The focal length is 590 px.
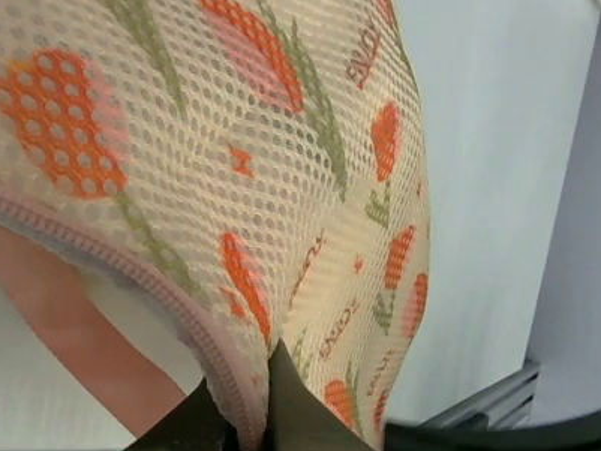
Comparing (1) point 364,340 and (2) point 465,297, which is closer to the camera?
(1) point 364,340

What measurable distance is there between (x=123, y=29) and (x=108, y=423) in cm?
15.8

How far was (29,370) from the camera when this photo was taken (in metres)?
0.18

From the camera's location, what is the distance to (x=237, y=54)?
0.12 metres

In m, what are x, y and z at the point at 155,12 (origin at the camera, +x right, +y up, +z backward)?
(-0.026, 0.038, -0.106)

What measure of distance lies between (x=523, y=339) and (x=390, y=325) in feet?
1.71

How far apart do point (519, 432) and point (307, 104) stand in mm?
188

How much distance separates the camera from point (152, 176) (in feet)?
0.31

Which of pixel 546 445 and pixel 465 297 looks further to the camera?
pixel 465 297

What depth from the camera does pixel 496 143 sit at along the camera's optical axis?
1.579 ft

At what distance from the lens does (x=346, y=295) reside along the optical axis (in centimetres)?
16.8

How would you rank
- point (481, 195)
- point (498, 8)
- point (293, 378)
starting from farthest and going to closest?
point (481, 195), point (498, 8), point (293, 378)

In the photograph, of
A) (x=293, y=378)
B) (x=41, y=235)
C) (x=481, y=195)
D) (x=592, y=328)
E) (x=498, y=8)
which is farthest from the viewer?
(x=592, y=328)

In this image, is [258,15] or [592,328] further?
[592,328]

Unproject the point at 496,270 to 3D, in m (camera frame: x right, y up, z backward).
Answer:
(0.176, -0.041, -0.539)

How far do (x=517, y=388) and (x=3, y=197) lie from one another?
0.70 metres

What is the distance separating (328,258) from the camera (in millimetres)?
150

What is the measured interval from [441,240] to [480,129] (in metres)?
0.09

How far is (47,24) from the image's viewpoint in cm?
8.8

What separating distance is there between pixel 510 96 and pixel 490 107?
0.04 meters

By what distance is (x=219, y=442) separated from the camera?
81mm

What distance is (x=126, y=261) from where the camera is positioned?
0.281 ft

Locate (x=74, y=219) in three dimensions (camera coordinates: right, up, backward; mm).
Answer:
(-33, 1, -83)
